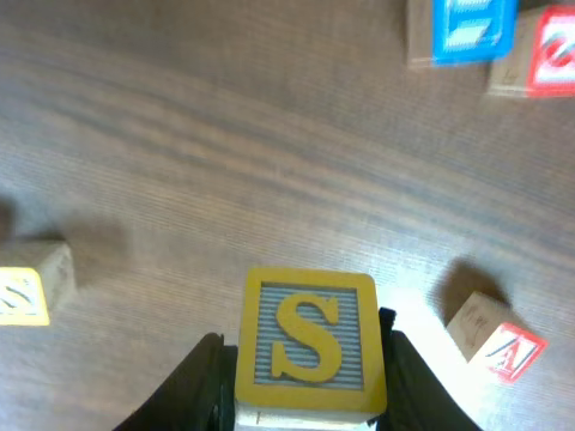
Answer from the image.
Is the spot at [170, 265] less than 0.49 m away from where the picture was taken? (Y/N)
Y
Please determine whether the spot at [397, 38] is closer to the camera than the spot at [92, 285]. (Y/N)
Y
From the camera, how far is the spot at [177, 65]?
0.179 m
At what distance from the camera does the spot at [468, 362] appear?
0.206 m
Compute the depth of the spot at [507, 329] in camera coordinates.
0.198 m
Please compute the straight-line distance between the spot at [337, 199] and the spot at [177, 65].
0.102 m
How far is the spot at [337, 199] from where the picture was taken?
0.204 m
